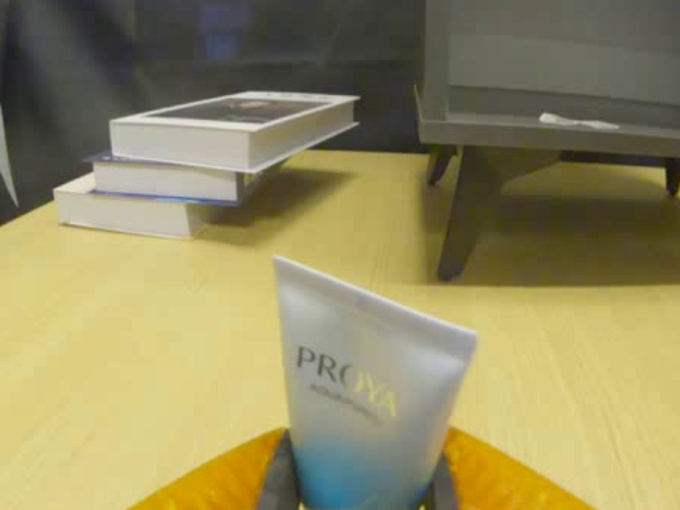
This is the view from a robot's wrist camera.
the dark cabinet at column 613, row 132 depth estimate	29.8 cm
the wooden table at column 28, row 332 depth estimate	31.7 cm
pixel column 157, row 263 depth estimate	43.5 cm
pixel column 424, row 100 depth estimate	31.9 cm
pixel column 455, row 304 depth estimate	36.6 cm
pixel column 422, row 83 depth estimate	31.5 cm
